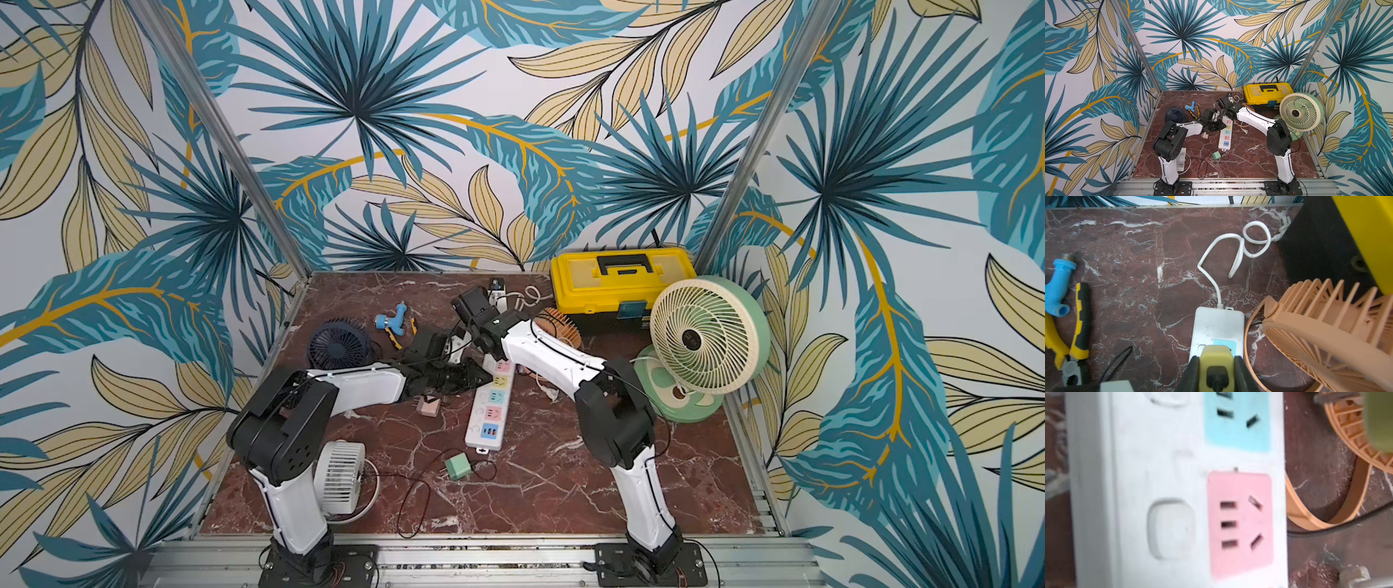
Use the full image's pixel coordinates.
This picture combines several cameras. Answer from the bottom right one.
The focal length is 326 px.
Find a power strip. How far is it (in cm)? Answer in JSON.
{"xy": [1173, 515], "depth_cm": 9.6}
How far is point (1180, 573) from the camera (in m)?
0.10
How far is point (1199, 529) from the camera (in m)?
0.10
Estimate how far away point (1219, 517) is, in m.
0.11
